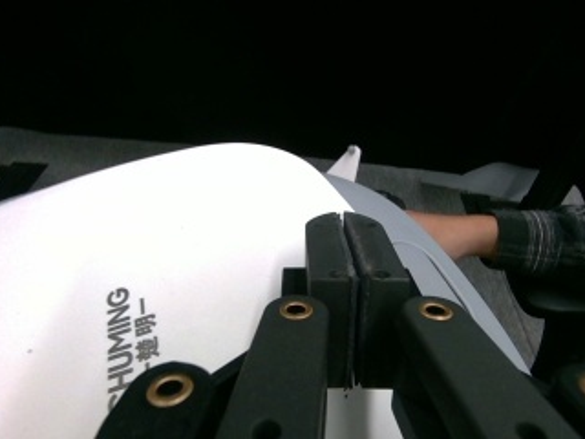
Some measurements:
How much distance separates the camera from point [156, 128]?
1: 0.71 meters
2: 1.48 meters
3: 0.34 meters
2: 1.48 meters
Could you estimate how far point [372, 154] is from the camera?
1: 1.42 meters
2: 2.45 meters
1: 1.42 meters
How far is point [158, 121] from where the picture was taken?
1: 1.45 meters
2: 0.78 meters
1: 1.45 meters
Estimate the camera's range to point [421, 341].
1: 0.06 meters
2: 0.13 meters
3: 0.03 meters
1: 0.06 meters
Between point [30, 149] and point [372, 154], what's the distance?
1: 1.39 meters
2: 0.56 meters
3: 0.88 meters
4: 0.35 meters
1: 1.39 meters
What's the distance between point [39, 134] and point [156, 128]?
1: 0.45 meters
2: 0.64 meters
2: 0.64 meters
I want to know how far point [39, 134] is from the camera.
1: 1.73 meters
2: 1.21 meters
1: 1.73 meters
